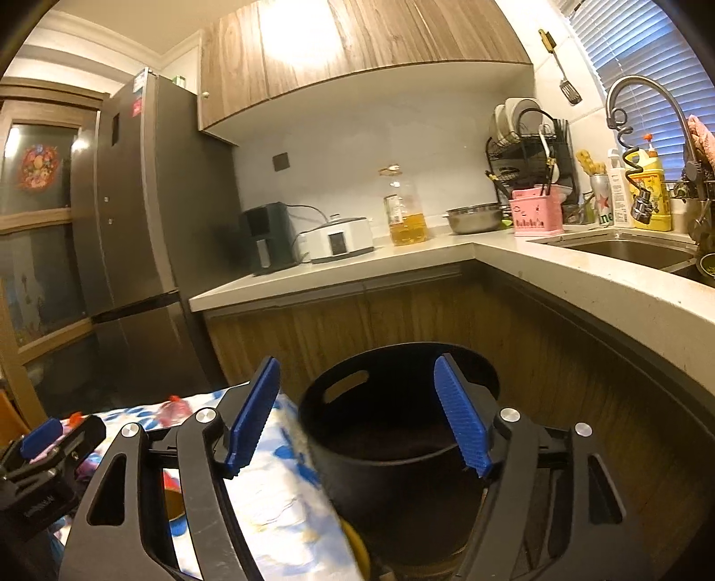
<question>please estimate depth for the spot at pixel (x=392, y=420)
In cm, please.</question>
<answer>Looks like 39.8 cm.</answer>
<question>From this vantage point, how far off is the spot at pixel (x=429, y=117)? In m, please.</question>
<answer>Somewhere near 1.143 m.</answer>
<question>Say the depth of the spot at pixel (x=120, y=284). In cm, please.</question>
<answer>That's 78.2 cm.</answer>
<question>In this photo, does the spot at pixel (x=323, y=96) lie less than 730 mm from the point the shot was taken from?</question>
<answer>no</answer>
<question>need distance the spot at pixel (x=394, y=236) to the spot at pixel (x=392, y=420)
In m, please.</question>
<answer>roughly 0.834 m</answer>
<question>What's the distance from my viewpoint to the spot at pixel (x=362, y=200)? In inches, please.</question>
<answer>Estimated at 50.4 in.</answer>
